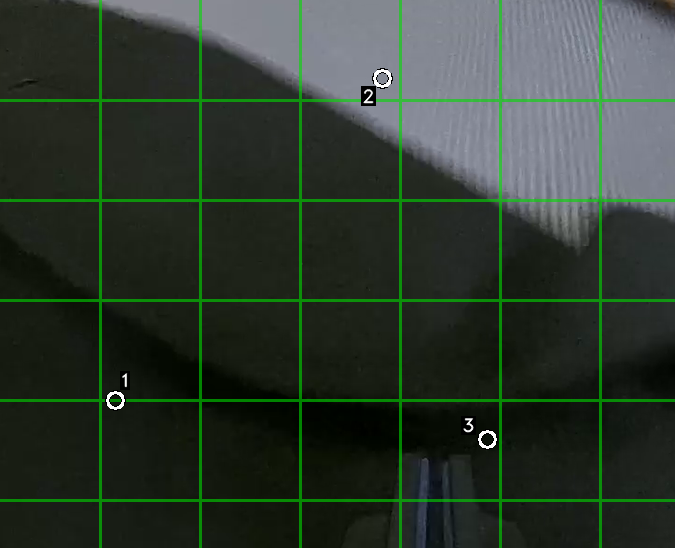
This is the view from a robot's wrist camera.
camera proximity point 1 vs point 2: point 1
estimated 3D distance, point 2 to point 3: 21.2cm
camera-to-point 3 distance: 18.4cm
